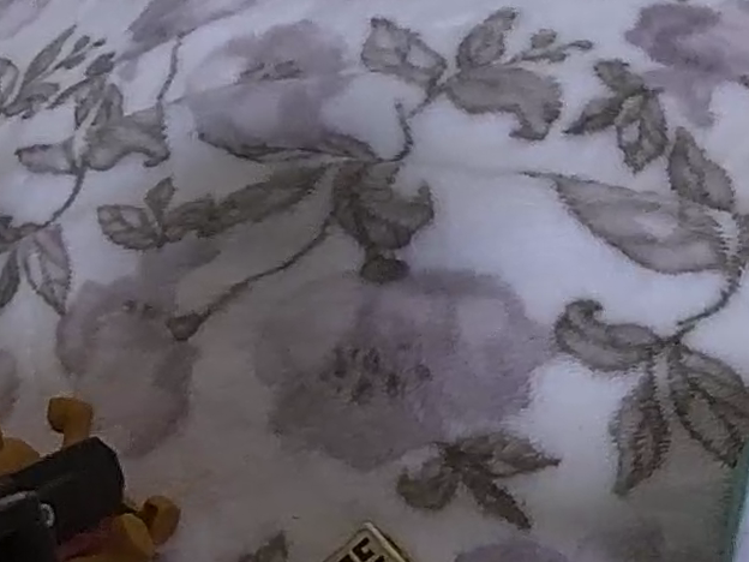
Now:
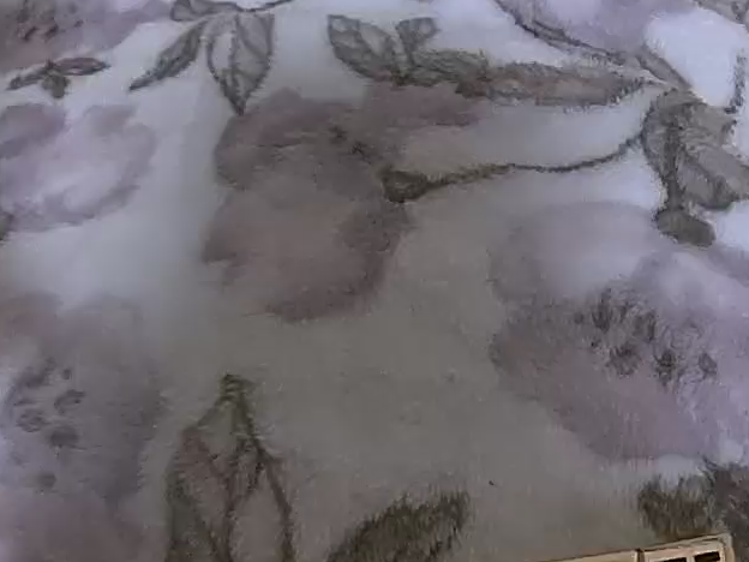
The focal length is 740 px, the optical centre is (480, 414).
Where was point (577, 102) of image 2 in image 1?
[282, 207]
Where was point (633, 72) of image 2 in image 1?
[318, 159]
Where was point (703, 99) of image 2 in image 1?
[380, 154]
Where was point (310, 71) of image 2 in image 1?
[98, 261]
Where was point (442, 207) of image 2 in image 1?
[212, 332]
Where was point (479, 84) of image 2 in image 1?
[211, 223]
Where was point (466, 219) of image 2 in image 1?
[230, 334]
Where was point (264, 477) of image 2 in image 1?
out of view
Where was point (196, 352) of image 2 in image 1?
hidden
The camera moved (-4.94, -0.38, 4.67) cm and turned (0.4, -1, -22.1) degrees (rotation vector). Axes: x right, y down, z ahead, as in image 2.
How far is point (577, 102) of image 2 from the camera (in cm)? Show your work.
Match in image 1: (282, 207)
Lens distortion: too large to triangulate
Estimated depth ≈ 16.0 cm
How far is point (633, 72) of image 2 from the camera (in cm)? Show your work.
Match in image 1: (318, 159)
Lens distortion: too large to triangulate
Estimated depth ≈ 16.2 cm
